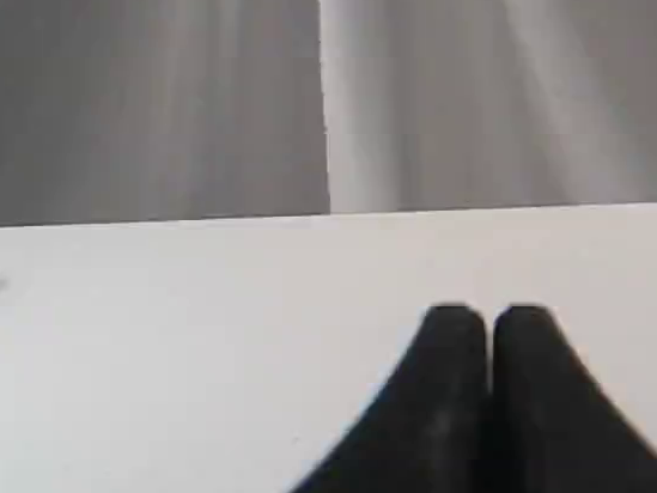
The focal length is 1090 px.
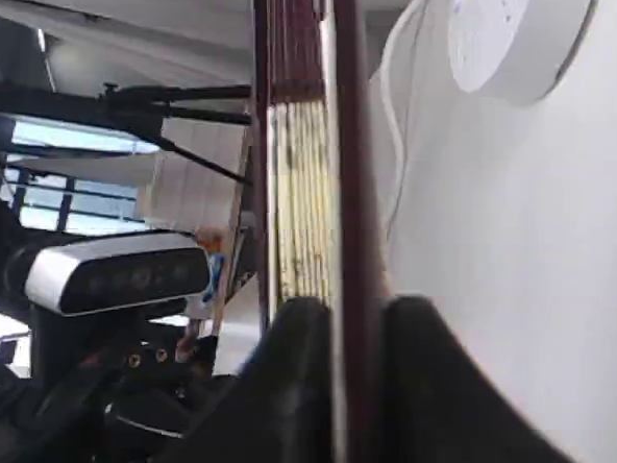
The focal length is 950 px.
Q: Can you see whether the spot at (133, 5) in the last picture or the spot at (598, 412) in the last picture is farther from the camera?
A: the spot at (133, 5) in the last picture
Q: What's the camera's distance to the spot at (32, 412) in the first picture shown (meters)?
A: about 0.55 m
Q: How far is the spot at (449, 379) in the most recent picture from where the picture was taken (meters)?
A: about 0.09 m
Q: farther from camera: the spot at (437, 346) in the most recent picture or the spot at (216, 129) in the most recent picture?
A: the spot at (216, 129) in the most recent picture
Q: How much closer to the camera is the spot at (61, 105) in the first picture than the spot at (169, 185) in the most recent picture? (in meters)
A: 1.71 m
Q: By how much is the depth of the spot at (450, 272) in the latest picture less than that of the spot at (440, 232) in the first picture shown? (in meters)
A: 0.09 m
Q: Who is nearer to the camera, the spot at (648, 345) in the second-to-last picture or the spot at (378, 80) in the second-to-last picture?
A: the spot at (648, 345) in the second-to-last picture
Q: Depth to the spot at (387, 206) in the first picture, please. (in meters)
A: about 1.46 m
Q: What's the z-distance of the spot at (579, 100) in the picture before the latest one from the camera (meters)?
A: about 1.37 m
